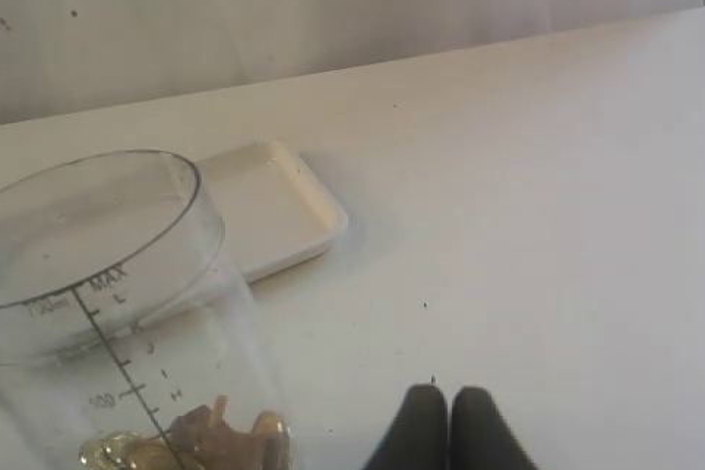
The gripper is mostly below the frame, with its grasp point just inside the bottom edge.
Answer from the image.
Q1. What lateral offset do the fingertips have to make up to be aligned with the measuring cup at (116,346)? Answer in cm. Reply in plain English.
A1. About 9.2 centimetres left, I think.

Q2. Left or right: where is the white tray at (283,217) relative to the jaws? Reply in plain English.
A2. For the white tray at (283,217), it's left.

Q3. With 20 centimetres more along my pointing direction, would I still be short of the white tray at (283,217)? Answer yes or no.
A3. yes

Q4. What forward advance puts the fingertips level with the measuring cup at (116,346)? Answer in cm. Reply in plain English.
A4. 8.5 centimetres.

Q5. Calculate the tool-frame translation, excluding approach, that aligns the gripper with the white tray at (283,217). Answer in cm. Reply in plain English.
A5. It's 10.7 centimetres left and 7.3 centimetres down in the gripper's frame.

